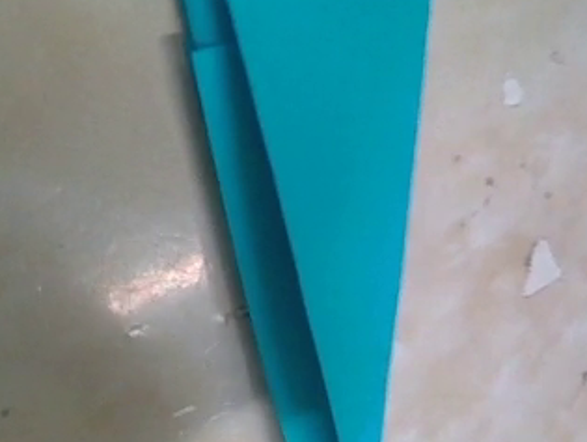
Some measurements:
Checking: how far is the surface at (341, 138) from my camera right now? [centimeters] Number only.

10.7

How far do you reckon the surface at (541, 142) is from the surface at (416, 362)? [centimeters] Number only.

5.3

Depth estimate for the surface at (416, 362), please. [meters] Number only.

0.137

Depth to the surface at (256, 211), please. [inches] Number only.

4.0

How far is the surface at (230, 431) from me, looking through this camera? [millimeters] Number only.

111

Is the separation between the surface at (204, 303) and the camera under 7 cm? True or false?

false

